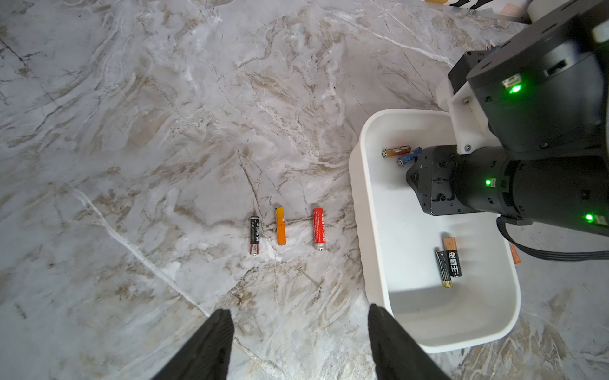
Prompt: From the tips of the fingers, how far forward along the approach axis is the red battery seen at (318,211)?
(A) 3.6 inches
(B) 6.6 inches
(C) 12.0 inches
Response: (B) 6.6 inches

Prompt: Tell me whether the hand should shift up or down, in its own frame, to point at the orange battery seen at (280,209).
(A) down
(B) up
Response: (A) down

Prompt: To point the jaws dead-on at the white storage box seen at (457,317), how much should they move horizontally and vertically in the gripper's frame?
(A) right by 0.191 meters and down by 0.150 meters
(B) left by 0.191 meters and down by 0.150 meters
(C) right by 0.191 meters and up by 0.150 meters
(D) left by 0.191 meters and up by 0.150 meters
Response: (A) right by 0.191 meters and down by 0.150 meters

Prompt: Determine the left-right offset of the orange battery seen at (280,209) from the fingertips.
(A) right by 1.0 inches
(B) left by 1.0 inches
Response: (B) left by 1.0 inches

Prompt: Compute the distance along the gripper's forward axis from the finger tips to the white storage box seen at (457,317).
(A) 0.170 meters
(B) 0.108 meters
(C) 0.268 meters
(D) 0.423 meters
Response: (B) 0.108 meters

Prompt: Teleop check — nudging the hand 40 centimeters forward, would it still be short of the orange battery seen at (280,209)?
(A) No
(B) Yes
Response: (A) No

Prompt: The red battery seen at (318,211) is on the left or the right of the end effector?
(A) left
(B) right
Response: (B) right

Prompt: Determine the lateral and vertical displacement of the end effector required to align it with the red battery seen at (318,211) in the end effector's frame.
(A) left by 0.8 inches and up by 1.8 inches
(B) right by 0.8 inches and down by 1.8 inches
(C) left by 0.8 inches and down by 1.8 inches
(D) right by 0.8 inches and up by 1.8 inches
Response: (B) right by 0.8 inches and down by 1.8 inches

